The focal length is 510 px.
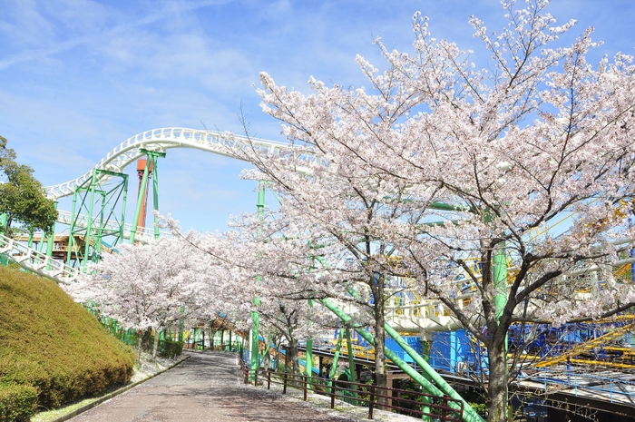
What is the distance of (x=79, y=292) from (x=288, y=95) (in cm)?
2210

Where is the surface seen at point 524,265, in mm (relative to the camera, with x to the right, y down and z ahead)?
(3036, 797, 7438)

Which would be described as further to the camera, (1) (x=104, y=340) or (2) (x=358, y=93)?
(1) (x=104, y=340)

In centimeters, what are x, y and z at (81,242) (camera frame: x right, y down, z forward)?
(-2374, 319, 5100)

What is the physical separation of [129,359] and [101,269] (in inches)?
487

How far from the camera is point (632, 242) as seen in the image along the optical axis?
260 inches

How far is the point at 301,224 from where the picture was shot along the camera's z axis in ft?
40.0

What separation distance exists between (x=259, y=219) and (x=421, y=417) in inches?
299

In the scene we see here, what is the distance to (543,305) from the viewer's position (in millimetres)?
9516

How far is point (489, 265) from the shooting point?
859 cm

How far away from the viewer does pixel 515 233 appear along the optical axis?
698cm

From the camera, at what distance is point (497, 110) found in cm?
802

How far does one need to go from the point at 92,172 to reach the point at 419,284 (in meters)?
35.7

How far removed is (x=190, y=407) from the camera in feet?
41.0

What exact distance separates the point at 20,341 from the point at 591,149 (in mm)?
10771

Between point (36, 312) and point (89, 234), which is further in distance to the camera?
point (89, 234)

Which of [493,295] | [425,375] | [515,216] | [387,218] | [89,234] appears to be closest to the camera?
[515,216]

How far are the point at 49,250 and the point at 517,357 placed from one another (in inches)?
1676

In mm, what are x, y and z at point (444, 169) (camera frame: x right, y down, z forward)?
(1780, -587, 7141)

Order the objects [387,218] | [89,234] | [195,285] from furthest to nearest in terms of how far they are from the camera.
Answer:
[89,234], [195,285], [387,218]

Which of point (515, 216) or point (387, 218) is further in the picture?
point (387, 218)

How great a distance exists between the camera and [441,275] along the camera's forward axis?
30.5ft

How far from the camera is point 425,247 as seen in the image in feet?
26.8
